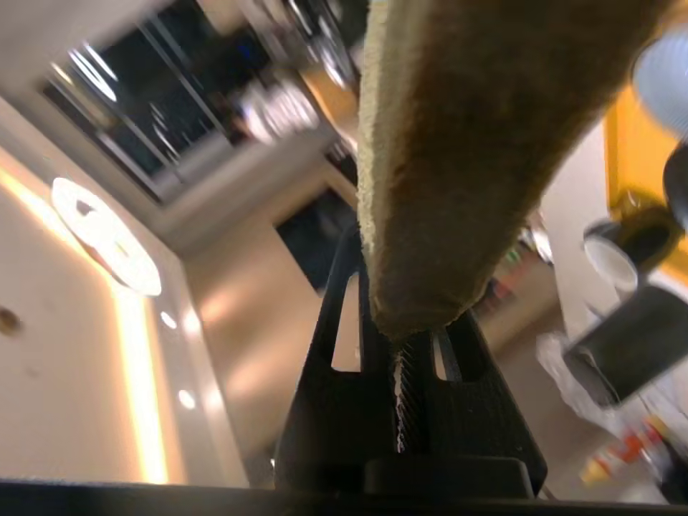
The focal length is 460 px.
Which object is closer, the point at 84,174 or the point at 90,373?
the point at 90,373

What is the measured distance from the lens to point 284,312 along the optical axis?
3949 millimetres

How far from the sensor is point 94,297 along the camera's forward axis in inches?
138.45

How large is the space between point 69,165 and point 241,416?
8.934 ft

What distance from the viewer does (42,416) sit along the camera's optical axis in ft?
8.034

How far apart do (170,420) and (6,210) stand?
1933 millimetres

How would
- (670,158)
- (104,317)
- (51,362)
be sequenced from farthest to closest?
(104,317) → (51,362) → (670,158)

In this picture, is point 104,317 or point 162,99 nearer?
point 104,317

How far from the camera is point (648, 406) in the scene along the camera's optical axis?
3.613 feet

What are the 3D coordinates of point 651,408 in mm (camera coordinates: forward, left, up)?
(1083, -728, -355)

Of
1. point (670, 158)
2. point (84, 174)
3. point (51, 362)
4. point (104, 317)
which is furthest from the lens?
point (84, 174)

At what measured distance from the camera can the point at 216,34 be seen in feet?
13.579

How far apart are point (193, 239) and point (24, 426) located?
2.981 meters

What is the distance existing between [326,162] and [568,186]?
4.220 m

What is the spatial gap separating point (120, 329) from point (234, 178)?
205.3cm

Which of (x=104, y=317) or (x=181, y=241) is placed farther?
(x=181, y=241)

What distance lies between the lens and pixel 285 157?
4.975m

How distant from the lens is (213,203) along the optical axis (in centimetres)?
498.6

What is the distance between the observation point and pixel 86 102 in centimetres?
409.3

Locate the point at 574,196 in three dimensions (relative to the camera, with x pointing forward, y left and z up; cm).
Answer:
(78.5, -39.3, 10.5)

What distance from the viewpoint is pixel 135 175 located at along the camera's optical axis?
4.619m

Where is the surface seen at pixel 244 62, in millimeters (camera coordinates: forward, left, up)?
(4357, 947, 1848)

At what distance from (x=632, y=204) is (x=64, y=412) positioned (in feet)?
9.606
